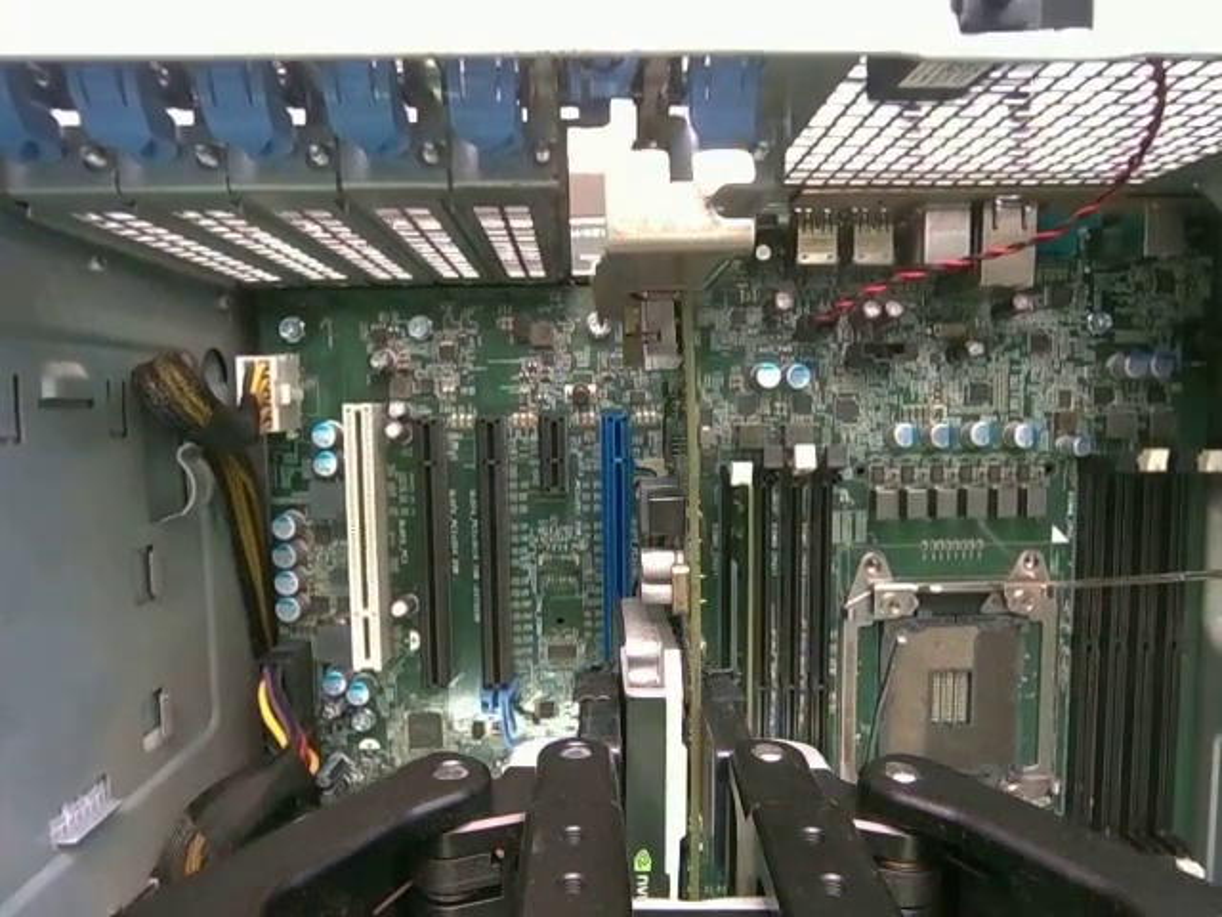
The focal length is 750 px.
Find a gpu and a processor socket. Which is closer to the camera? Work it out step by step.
Gpu: at (650, 765), depth: about 13.2 cm
Processor socket: at (957, 671), depth: about 25.9 cm
Depths: 13.2 < 25.9
Closer to the camera: gpu
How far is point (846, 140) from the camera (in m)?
0.175
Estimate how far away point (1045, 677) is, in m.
0.261
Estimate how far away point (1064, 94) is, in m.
0.151
